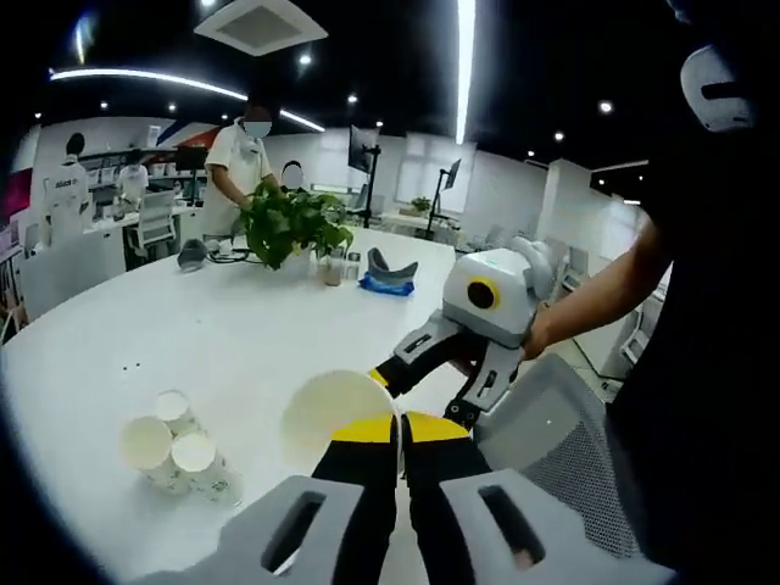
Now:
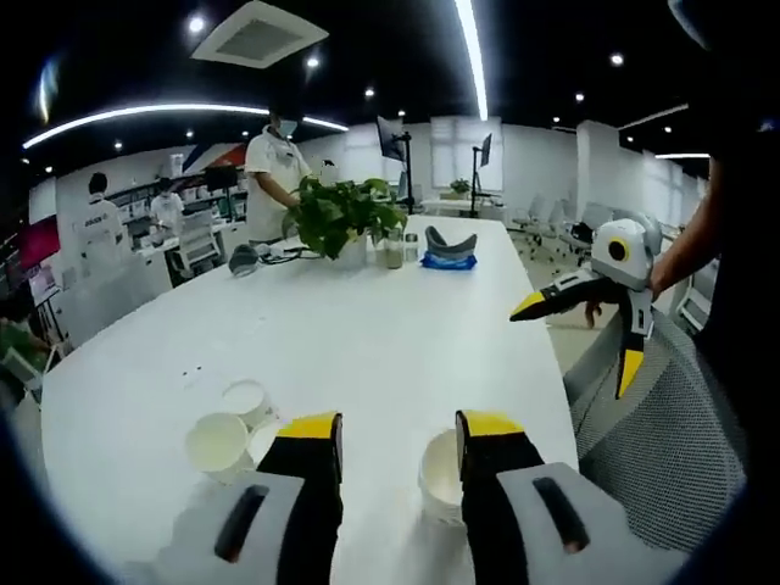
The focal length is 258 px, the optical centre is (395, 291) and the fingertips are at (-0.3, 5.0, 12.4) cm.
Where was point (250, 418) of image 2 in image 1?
[175, 425]
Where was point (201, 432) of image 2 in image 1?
[133, 432]
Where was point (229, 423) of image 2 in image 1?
[157, 427]
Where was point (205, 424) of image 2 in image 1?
[136, 425]
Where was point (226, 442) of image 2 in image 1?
[155, 444]
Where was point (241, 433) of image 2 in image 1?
[167, 437]
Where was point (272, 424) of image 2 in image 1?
[192, 434]
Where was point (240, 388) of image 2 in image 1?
[168, 395]
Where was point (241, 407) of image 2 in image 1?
[168, 414]
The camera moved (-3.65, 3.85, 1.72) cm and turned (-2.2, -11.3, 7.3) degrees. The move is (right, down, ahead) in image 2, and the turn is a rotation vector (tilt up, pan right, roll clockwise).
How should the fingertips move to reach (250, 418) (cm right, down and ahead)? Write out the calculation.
Same point in image 1: (175, 425)
Lens distortion: too large to triangulate
Depth ≈ 20.2 cm
Right of the camera ≈ -14.3 cm
Down from the camera ≈ 12.5 cm
From the fingertips = (right, down, depth) − fingertips = (-14.3, 12.5, 20.2) − (-0.3, 5.0, 12.4) = (-14.0, 7.5, 7.8) cm
Between the fingers? no
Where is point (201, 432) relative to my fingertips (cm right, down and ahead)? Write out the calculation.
Same point in image 1: (133, 432)
Lens distortion: too large to triangulate
Depth ≈ 16.6 cm
Right of the camera ≈ -18.6 cm
Down from the camera ≈ 13.4 cm
From the fingertips = (right, down, depth) − fingertips = (-18.6, 13.4, 16.6) − (-0.3, 5.0, 12.4) = (-18.3, 8.4, 4.2) cm
Between the fingers? no
